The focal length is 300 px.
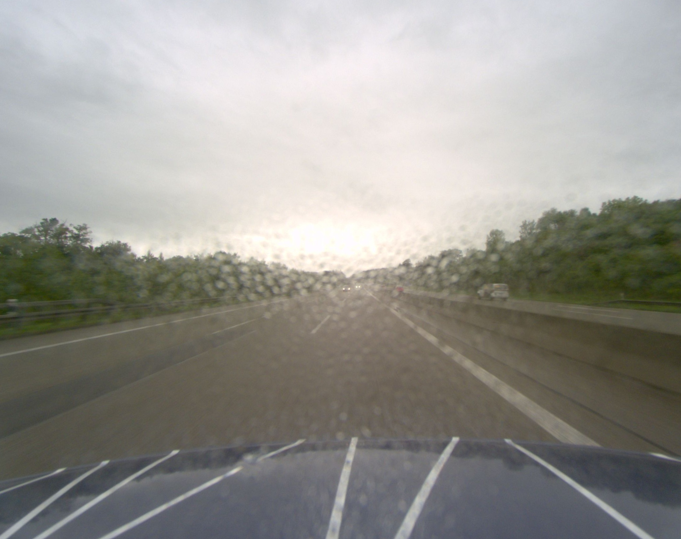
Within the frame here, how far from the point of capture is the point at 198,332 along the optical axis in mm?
11785

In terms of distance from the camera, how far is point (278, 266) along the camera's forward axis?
63.0m

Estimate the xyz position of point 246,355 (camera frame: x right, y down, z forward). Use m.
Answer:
(-2.34, 2.17, 7.51)

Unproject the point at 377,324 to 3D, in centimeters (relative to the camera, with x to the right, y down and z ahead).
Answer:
(153, 227, 1198)

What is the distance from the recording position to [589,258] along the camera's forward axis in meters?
36.1

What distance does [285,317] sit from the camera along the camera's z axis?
16.6 metres

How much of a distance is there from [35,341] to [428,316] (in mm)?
15505

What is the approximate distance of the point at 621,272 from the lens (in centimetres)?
2869

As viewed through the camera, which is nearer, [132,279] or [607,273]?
[132,279]

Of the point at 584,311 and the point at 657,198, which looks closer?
the point at 584,311

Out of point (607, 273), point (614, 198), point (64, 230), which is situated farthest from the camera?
point (64, 230)

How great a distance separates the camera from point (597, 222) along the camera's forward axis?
45.1 meters

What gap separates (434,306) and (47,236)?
310 ft

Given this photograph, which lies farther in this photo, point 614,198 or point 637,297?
point 614,198

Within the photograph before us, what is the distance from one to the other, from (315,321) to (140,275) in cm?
2127

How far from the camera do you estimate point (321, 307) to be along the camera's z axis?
22401 mm

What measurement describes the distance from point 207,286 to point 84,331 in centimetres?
2182

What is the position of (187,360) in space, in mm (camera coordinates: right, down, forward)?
(-3644, 2193, 7214)

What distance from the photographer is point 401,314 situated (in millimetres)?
15654

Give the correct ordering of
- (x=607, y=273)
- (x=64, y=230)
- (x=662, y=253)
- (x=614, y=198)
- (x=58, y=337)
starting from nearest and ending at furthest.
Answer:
(x=58, y=337) < (x=662, y=253) < (x=607, y=273) < (x=614, y=198) < (x=64, y=230)

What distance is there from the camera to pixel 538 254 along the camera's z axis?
49.5 meters

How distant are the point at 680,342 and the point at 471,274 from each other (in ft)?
227

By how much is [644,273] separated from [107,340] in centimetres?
4000
